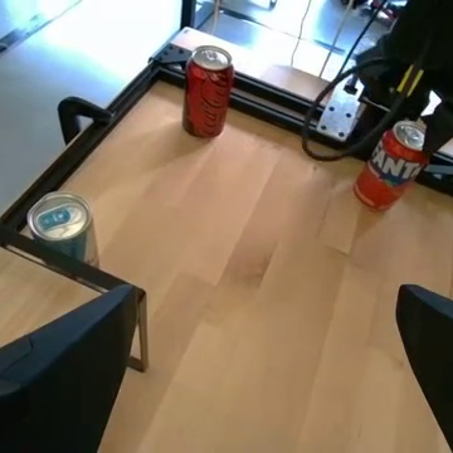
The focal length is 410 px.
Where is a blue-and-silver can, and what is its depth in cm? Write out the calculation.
Location: (61, 214)
Edge pixels: (31, 208), (95, 235)
Size in pixels = sqrt((95 - 31)**2 + (235 - 208)**2) = 69 px
Actual size ~ 5.8 cm
Distance = focal length * actual size / size in pixels = 410 * 5.8 / 69 = 34.5 cm
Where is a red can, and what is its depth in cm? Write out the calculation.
Location: (209, 69)
Edge pixels: (205, 137), (212, 45)
Size in pixels = sqrt((212 - 205)**2 + (137 - 45)**2) = 92 px
Actual size ~ 12.7 cm
Distance = focal length * actual size / size in pixels = 410 * 12.7 / 92 = 56.6 cm
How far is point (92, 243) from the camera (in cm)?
38.6
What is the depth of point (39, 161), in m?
1.631
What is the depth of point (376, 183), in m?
0.562
